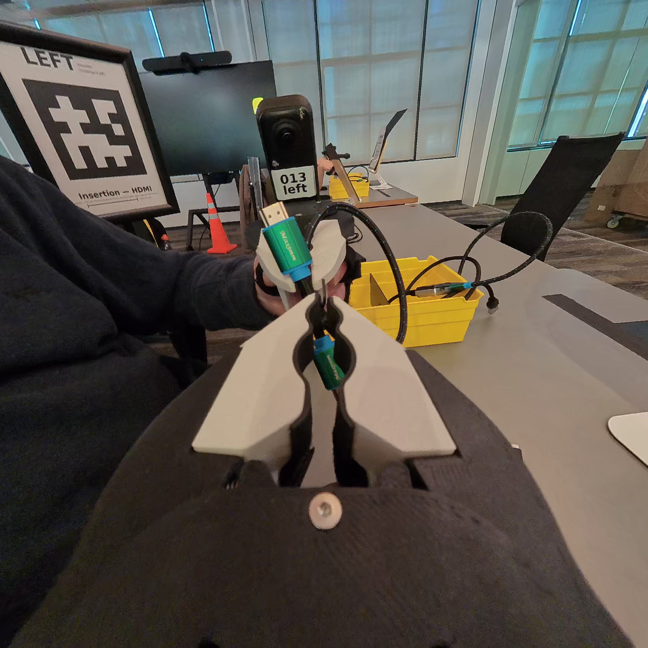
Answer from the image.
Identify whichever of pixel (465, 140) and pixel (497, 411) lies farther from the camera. pixel (465, 140)
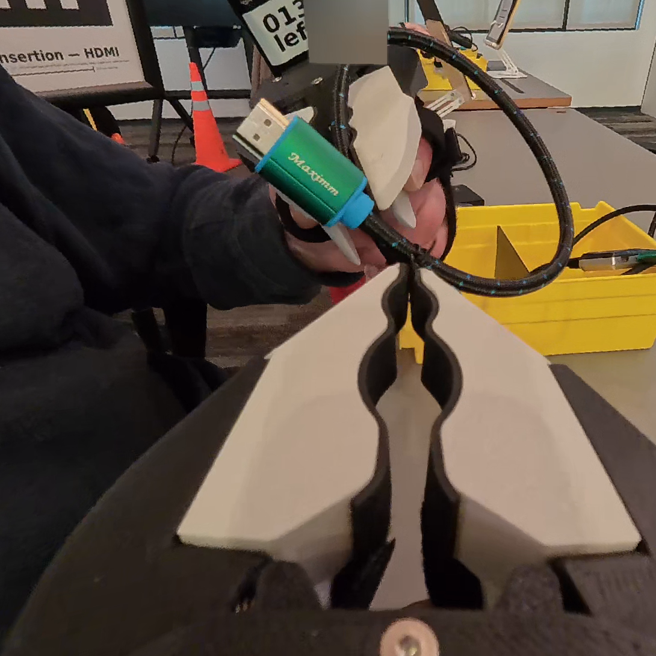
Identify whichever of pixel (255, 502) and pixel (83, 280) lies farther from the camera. pixel (83, 280)
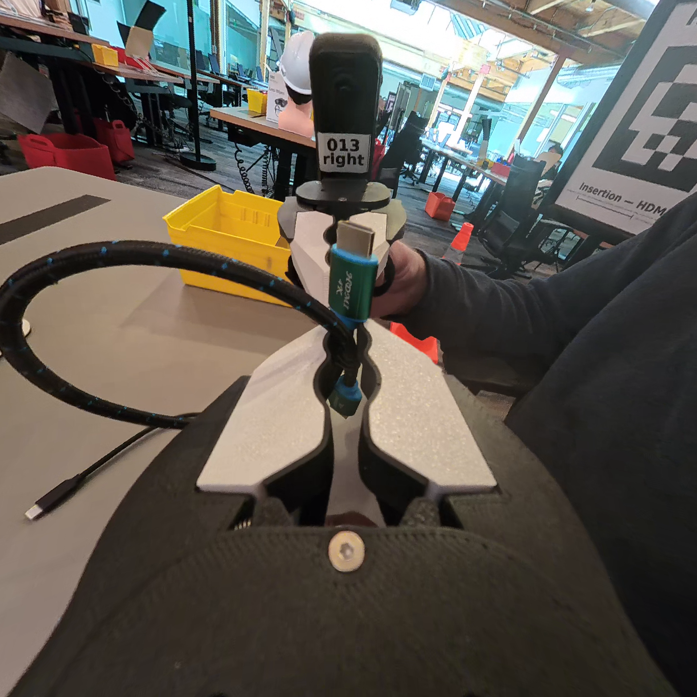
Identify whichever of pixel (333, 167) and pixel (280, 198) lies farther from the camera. pixel (280, 198)
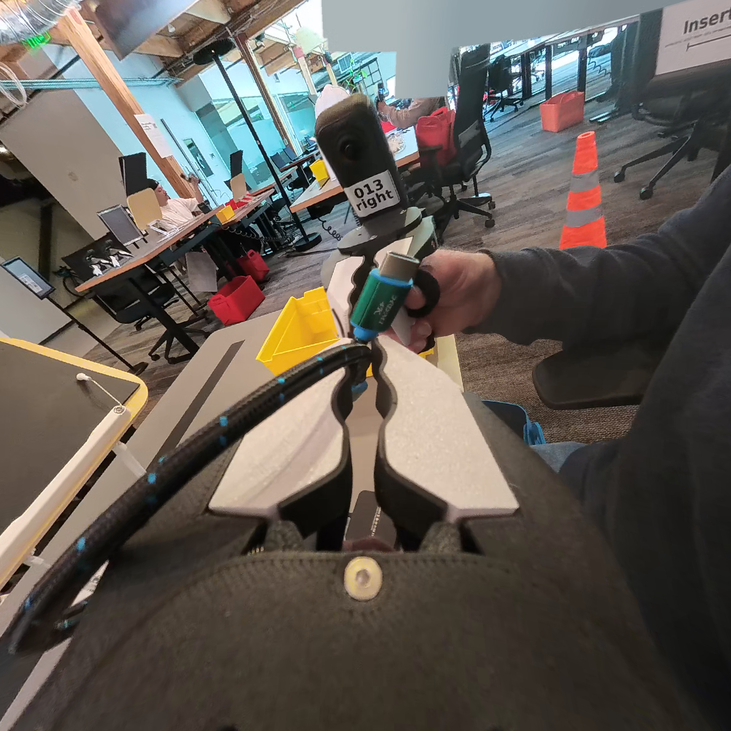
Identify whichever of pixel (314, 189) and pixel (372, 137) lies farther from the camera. pixel (314, 189)
